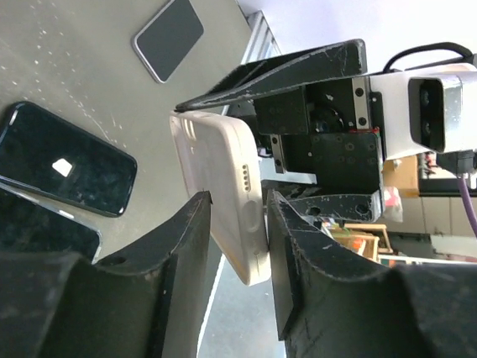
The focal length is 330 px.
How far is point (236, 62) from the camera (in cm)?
63.8
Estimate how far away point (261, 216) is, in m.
0.143
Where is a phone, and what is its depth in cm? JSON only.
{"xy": [39, 154], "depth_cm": 30.1}
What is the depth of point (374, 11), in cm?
66.4
